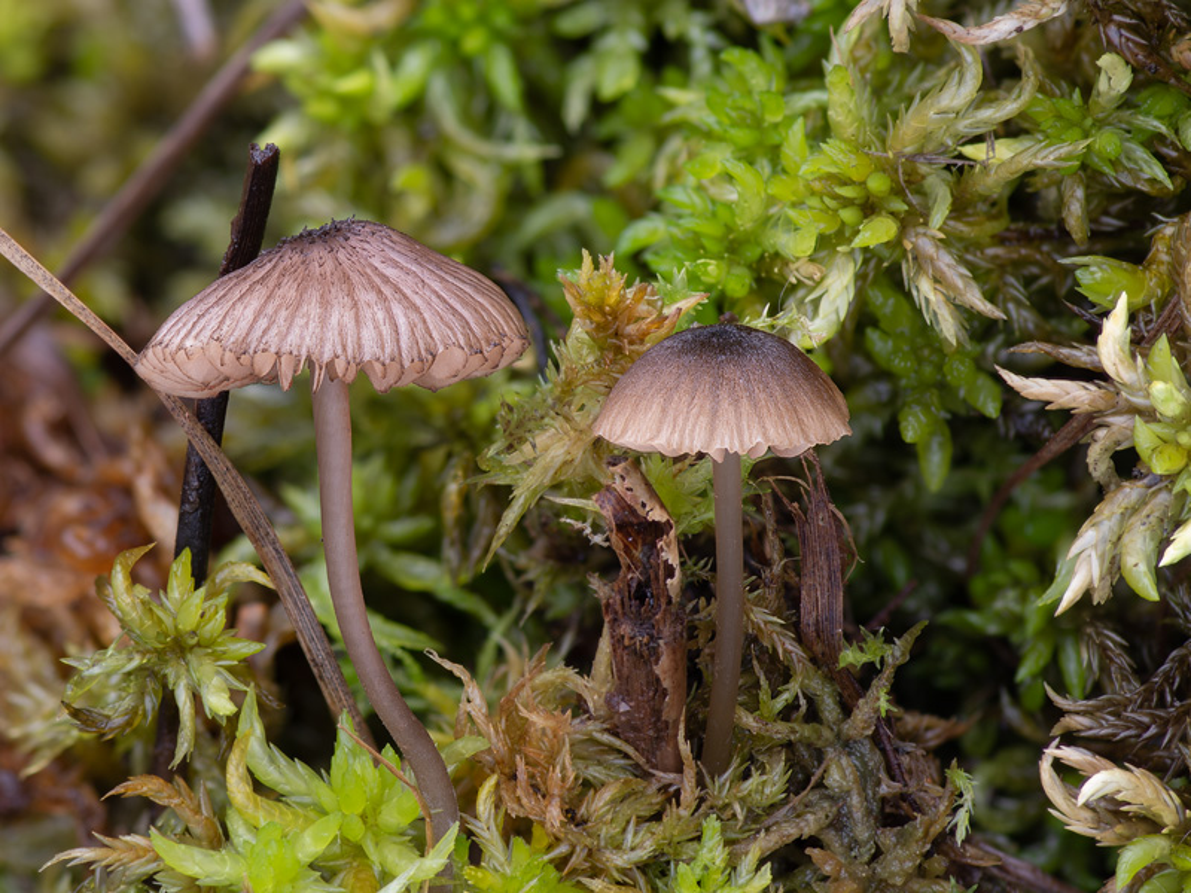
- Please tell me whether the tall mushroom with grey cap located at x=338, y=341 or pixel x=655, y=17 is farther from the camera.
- The farther one is pixel x=655, y=17.
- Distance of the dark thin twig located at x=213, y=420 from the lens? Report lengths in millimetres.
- Roughly 112 millimetres.
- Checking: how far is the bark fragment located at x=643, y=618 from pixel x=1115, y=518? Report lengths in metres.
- Roughly 0.036 metres.
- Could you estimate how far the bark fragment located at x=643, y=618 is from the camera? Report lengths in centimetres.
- 10.5 centimetres, roughly.
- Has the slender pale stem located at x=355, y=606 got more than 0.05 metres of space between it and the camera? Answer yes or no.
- Yes.
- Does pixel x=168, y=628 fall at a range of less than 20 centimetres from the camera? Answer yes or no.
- Yes.
